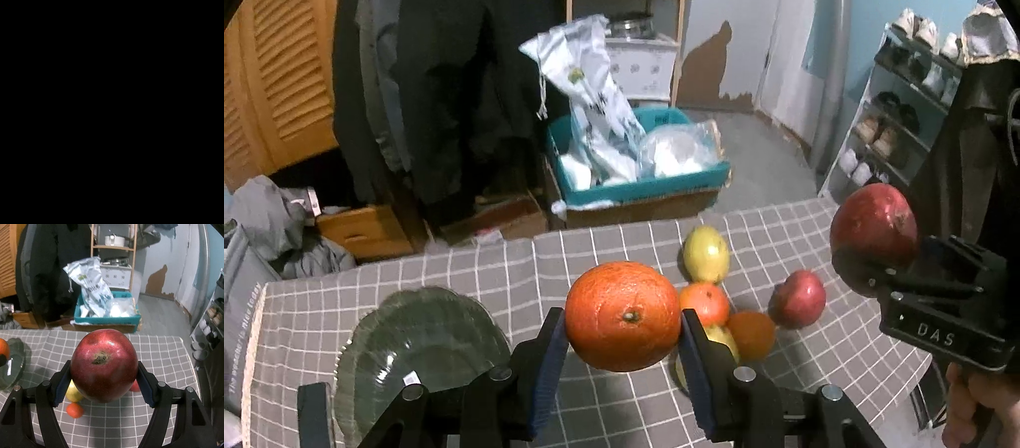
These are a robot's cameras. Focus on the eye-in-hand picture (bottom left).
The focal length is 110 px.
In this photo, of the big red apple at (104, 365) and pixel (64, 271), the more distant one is pixel (64, 271).
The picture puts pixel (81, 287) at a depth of 50 cm.
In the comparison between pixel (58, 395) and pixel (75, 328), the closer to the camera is pixel (58, 395).
